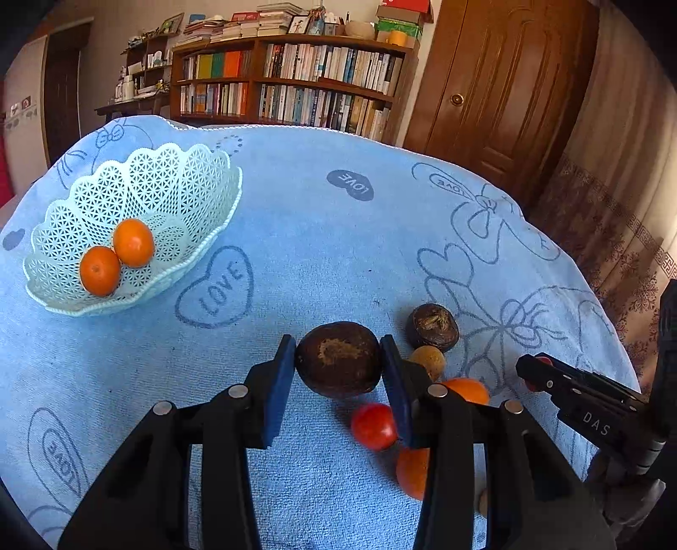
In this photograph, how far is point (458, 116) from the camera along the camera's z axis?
104.3 centimetres

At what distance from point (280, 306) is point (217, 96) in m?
1.78

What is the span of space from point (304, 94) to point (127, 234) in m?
1.34

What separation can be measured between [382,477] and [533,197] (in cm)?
153.6

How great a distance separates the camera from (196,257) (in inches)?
5.49

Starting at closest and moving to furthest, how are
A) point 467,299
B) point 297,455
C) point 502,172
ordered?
point 297,455 < point 467,299 < point 502,172

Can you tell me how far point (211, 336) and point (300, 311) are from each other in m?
0.07

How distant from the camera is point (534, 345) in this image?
20.1 centimetres

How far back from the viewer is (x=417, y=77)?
99.3cm

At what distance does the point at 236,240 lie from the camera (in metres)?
0.22

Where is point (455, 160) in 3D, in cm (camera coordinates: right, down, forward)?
(63.9, -62.6, 119.3)

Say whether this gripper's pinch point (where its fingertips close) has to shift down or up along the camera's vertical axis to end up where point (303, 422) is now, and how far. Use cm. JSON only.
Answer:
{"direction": "down", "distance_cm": 4.7}

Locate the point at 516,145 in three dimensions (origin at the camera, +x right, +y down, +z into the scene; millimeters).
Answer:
(937, -689, 984)

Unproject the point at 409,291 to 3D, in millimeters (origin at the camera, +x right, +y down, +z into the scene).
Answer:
(64, 12, 219)

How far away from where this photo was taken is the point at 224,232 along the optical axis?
0.22 meters

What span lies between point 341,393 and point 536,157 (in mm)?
1520

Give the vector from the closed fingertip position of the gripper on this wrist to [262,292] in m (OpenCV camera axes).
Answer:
(-0.055, -0.024, 0.059)

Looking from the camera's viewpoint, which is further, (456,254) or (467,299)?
(456,254)

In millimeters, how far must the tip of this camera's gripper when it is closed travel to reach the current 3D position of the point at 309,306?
63

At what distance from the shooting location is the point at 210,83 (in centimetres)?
121.6

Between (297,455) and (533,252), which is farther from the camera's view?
(533,252)

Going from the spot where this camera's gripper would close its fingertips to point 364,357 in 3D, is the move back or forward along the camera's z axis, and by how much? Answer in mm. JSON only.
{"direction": "back", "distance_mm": 26}

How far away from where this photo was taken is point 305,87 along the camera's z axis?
1.09 m

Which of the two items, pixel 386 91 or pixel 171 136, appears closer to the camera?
pixel 171 136

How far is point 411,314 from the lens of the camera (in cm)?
18.5

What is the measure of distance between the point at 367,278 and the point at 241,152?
28.4cm

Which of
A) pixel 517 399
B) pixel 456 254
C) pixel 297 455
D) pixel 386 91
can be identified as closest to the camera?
pixel 297 455
